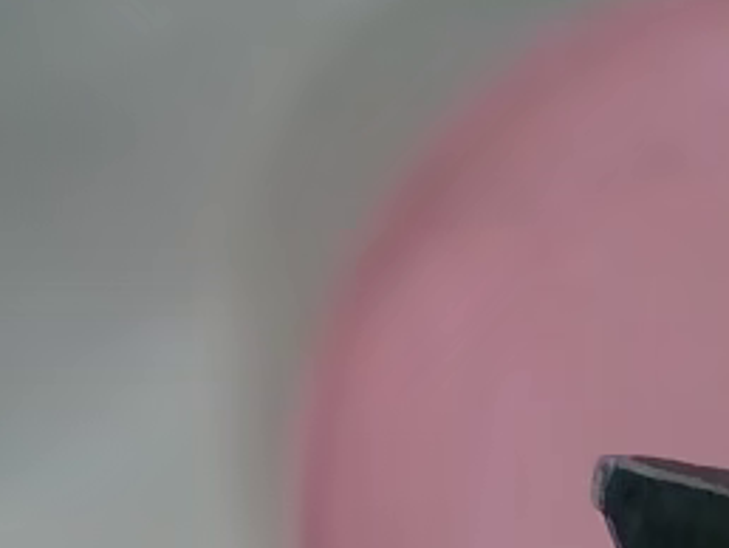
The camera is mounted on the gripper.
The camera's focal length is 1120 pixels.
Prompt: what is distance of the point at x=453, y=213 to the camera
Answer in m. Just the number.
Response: 0.217

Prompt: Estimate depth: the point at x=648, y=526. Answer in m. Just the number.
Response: 0.100

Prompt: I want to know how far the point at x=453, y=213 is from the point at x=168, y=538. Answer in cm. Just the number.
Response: 8.2

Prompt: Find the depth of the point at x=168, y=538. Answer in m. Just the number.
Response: 0.182

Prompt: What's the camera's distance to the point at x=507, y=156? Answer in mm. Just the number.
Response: 205

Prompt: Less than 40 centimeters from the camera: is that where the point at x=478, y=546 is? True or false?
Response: True

